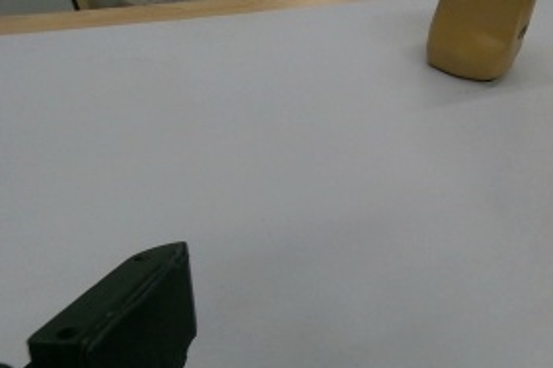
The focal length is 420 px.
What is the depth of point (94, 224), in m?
0.196
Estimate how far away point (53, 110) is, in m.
0.256
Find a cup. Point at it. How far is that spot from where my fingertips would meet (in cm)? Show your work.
Where the fingertips would meet: pixel (373, 257), depth: about 11.2 cm
Cup: pixel (481, 39), depth: about 28.8 cm
Forward = object depth - fingertip depth = 28.8 - 11.2 = 17.6 cm
Right of the fingertips: about 9.1 cm
Down from the fingertips: about -13.9 cm
Total distance = sqrt(forward^2 + right^2 + down^2) = sqrt(17.6^2 + 9.1^2 + (-13.9)^2) = 24.2 cm
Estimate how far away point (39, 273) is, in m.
0.176
